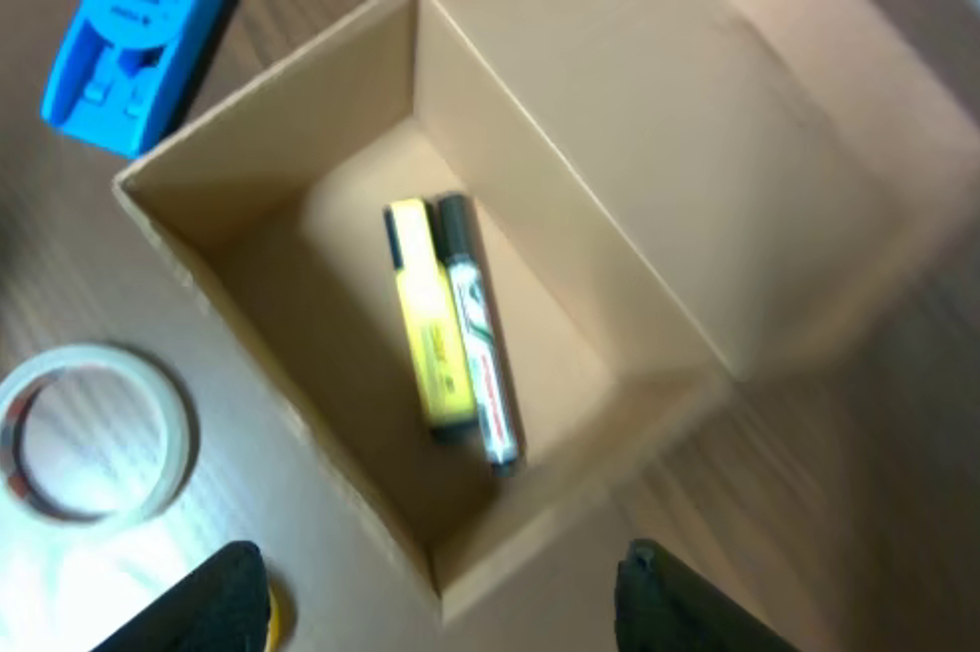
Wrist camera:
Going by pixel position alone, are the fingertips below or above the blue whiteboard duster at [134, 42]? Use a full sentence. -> In the picture, the fingertips are below the blue whiteboard duster at [134, 42].
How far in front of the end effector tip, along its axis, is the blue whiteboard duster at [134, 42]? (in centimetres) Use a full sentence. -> The forward distance from the fingertips along the gripper's axis to the blue whiteboard duster at [134, 42] is 27.2cm.
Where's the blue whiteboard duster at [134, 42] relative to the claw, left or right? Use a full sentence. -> The lateral correction needed for the blue whiteboard duster at [134, 42] is to the left.
